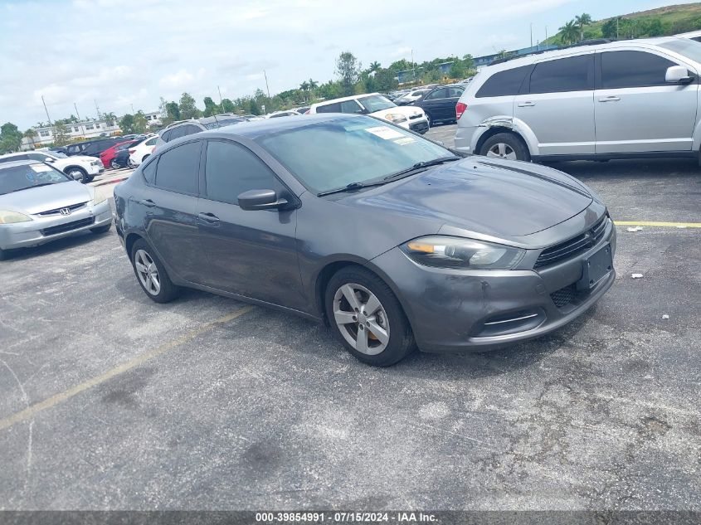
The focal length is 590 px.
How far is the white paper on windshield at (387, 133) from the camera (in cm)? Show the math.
Edges: (365, 130), (404, 136)
Real size ≈ 32.9 cm
Apparent size = sqrt((404 - 365)^2 + (136 - 130)^2) = 39 px
Distance = focal length * real size / apparent size = 590 * 32.9 / 39 = 497.7 cm
